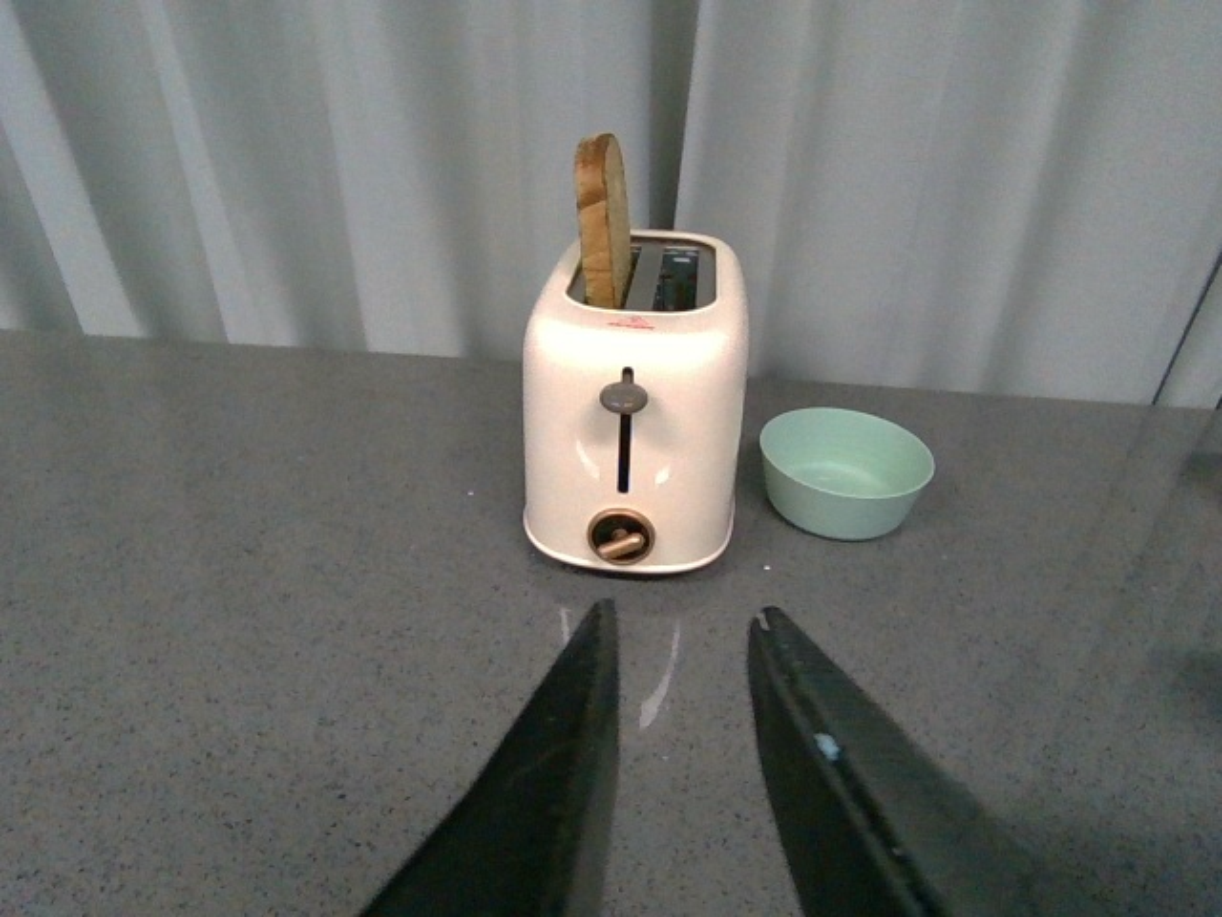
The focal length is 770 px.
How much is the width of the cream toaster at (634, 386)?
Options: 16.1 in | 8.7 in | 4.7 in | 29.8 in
4.7 in
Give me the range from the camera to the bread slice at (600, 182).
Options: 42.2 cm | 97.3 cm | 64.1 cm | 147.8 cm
42.2 cm
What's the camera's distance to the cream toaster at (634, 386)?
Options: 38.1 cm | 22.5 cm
38.1 cm
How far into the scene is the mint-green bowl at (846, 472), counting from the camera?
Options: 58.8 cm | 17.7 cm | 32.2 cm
58.8 cm
